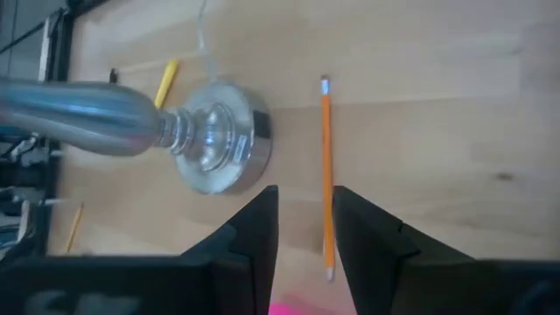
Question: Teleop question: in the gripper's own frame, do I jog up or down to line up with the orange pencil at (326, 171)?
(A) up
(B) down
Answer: B

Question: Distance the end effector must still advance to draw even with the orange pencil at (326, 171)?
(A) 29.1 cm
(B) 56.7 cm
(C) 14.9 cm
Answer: C

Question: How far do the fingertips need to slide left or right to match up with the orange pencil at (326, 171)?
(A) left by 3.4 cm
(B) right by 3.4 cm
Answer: B

